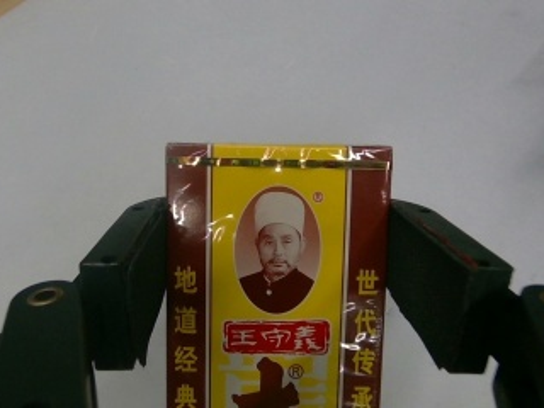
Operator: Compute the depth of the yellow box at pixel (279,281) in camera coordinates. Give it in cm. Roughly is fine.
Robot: roughly 9 cm
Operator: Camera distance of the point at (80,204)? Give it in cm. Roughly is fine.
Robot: roughly 18 cm
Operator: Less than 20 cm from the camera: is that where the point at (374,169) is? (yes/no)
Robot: yes
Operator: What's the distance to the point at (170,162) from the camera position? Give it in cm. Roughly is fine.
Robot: roughly 9 cm
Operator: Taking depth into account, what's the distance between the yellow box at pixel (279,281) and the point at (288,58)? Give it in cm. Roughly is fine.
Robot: roughly 17 cm
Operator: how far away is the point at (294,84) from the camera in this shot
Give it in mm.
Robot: roughly 213 mm
